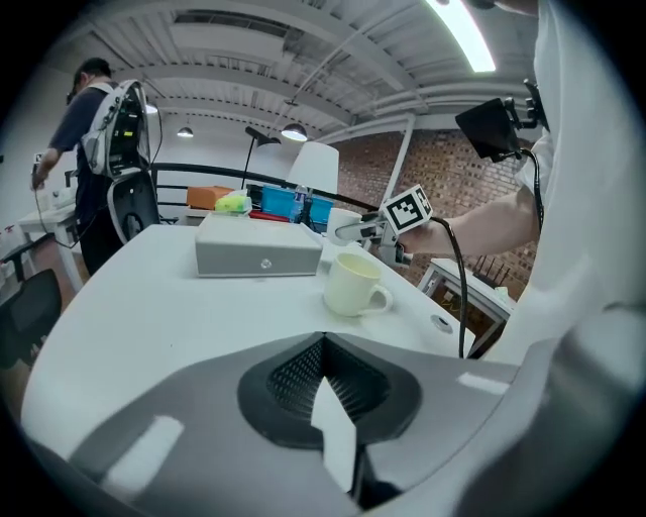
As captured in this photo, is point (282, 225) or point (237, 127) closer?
point (282, 225)

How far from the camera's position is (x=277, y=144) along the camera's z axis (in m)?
0.662

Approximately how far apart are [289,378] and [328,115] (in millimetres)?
4004

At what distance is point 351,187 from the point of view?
297.0 centimetres

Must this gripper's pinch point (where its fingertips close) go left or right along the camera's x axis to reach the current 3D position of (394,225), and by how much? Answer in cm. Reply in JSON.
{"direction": "right", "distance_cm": 12.4}

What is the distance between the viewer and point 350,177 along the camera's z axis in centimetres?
299.3

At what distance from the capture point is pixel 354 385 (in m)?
0.069

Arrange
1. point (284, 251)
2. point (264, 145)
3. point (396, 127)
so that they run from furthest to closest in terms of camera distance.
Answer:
point (396, 127) > point (264, 145) > point (284, 251)

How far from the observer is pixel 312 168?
1.674ft

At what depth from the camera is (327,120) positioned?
3.259 metres

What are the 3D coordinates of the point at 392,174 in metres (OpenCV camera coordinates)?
(1.138, -1.363, 2.178)

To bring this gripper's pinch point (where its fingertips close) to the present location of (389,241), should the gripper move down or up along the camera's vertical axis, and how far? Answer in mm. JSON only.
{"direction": "up", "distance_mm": 84}

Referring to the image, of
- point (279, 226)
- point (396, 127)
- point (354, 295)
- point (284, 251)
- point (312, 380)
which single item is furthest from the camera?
point (396, 127)

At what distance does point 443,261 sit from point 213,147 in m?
5.870

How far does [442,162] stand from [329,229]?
2.219 m

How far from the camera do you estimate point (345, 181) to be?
312.9 cm

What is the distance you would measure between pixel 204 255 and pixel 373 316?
323mm

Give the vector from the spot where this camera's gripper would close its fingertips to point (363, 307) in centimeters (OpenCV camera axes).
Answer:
(6.5, 3.4, 14.4)

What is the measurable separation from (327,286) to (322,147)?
50.3 centimetres

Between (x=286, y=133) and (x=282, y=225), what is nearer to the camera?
(x=282, y=225)

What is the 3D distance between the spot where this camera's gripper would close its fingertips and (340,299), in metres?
0.137

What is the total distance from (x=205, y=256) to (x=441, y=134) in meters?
2.717

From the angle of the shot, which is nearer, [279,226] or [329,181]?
[279,226]

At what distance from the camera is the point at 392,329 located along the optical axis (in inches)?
9.89

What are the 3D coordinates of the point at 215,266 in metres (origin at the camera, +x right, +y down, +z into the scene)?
(-0.186, 0.015, 0.235)

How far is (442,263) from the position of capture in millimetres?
1029

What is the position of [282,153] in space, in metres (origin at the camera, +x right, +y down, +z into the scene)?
(-1.285, -3.328, 4.256)
